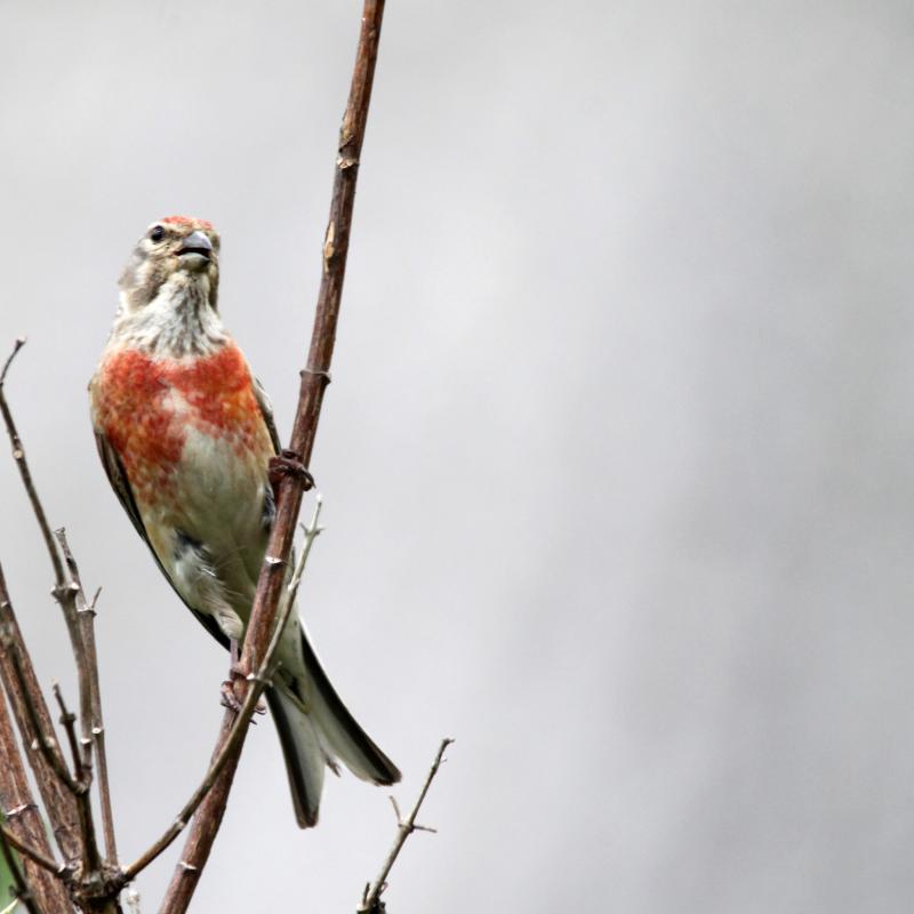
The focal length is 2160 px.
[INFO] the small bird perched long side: 13 cm.
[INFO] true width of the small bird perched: 4 cm.
